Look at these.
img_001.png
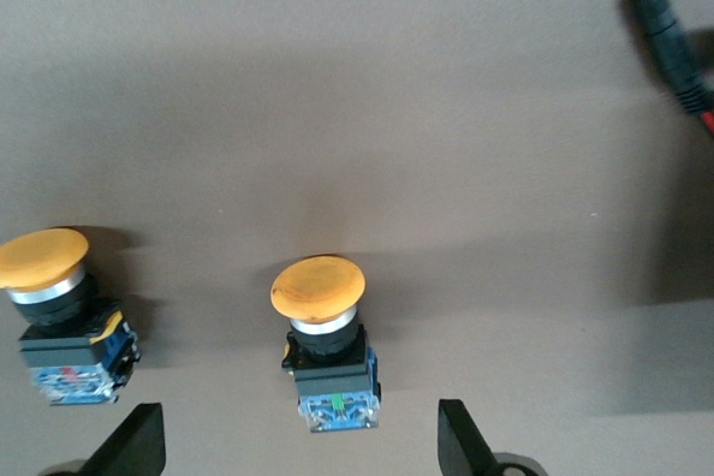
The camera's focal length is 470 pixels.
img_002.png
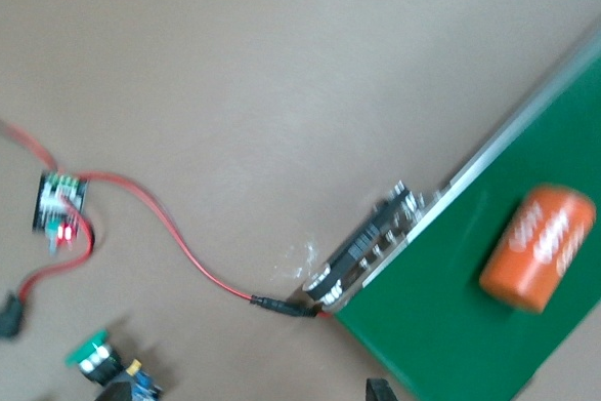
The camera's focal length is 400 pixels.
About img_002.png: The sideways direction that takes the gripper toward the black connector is left.
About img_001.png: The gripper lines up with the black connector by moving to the right.
